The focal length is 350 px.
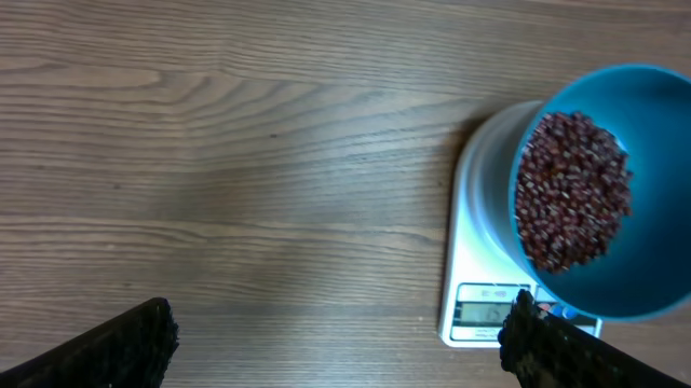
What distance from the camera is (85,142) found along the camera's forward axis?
28.1cm

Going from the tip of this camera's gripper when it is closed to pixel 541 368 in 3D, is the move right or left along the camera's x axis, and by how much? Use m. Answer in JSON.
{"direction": "right", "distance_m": 0.048}

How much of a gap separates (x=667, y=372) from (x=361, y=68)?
0.434 m

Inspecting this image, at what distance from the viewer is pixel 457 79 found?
12.40 inches

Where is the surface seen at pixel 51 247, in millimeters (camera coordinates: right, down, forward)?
(-240, 42, 282)

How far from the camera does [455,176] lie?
31.4cm

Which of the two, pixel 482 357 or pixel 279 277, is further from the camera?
pixel 482 357

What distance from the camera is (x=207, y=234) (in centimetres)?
29.5

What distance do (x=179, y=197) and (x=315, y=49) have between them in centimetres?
17.0

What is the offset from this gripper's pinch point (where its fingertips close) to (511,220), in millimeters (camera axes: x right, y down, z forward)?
(104, -18, 123)

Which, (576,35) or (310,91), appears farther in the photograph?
(576,35)

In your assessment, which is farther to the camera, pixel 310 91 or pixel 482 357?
pixel 482 357

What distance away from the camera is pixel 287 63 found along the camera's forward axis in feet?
0.973

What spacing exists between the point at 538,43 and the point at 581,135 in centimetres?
10.5

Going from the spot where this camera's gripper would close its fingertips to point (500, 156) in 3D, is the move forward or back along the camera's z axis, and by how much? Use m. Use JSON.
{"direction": "forward", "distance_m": 0.145}

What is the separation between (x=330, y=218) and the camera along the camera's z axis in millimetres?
307

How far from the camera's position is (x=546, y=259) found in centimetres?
27.8

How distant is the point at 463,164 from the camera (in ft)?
0.990

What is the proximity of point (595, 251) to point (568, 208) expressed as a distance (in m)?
0.051

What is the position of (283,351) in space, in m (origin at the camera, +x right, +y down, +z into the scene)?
(-0.056, 0.138, 0.308)

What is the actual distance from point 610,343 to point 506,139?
0.265m

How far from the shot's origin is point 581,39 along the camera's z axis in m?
0.327

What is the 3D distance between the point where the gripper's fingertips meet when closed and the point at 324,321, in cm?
23.1

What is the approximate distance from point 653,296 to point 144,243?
1.269 ft

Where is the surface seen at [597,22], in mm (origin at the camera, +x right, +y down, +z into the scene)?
(237, -164, 328)
